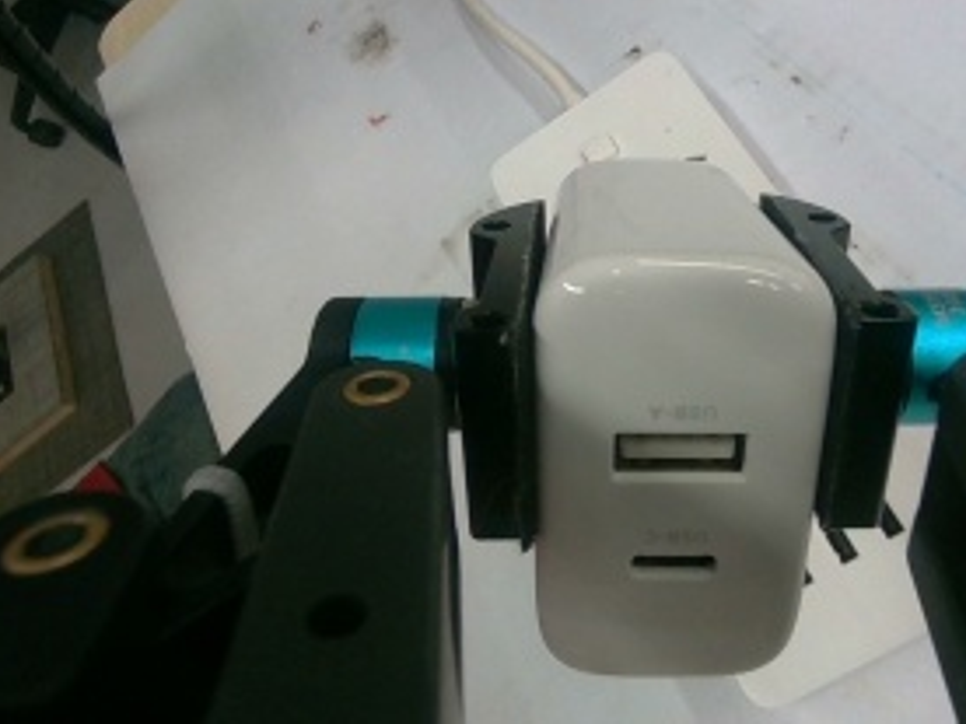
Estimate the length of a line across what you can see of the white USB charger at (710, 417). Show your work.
Actual span ≈ 3.1 cm
Edges: (540, 413), (824, 421)
Apparent span = √((824 − 540)² + (421 − 413)²) = 284 px
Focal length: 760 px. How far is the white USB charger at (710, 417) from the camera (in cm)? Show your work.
Distance = focal length × actual span / apparent span = 760 × 3.1 / 284 = 8.3 cm
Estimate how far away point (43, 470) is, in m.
1.43
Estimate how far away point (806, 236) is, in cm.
10.4
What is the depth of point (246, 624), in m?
0.05
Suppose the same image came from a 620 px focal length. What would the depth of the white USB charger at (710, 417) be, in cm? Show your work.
Distance = focal length × actual span / apparent span = 620 × 3.1 / 284 = 6.8 cm
